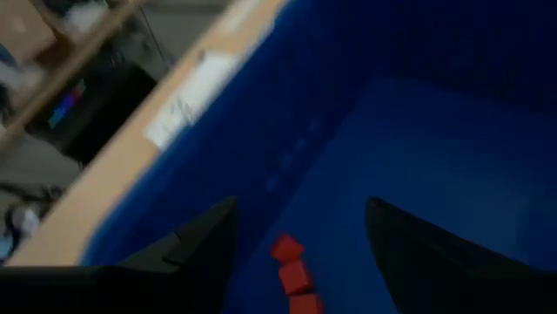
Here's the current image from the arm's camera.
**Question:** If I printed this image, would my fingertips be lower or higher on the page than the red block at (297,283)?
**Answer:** higher

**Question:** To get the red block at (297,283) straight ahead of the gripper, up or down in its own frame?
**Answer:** down

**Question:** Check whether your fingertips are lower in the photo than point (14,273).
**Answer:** no

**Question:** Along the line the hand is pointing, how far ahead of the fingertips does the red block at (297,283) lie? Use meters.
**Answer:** 0.151 meters

